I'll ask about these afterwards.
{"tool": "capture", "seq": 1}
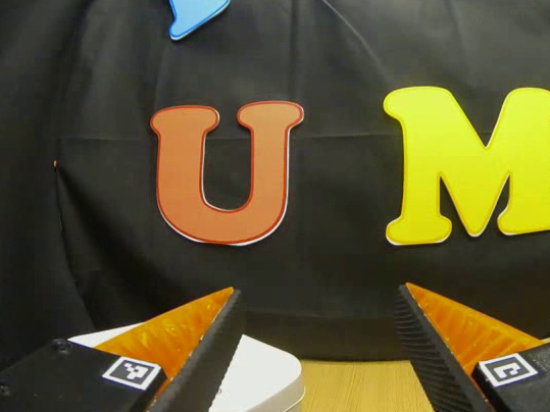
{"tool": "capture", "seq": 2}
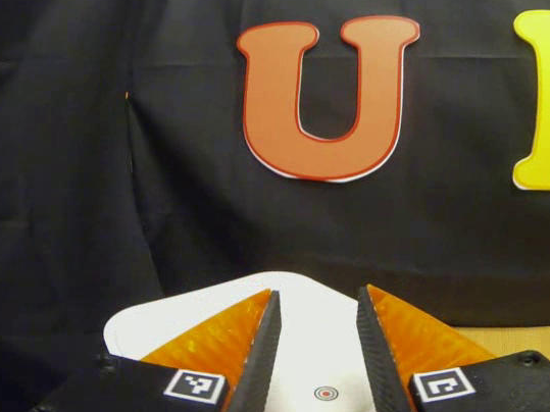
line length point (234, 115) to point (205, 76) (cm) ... 10.4
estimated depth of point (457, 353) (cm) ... 8.2
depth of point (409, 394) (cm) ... 6.8
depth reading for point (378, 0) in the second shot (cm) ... 38.3
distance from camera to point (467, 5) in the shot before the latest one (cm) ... 42.7
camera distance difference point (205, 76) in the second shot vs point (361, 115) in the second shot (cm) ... 9.7
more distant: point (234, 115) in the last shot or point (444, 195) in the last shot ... point (234, 115) in the last shot
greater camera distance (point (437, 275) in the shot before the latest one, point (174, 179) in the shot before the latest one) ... point (174, 179) in the shot before the latest one
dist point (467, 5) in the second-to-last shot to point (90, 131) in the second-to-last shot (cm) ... 83.3
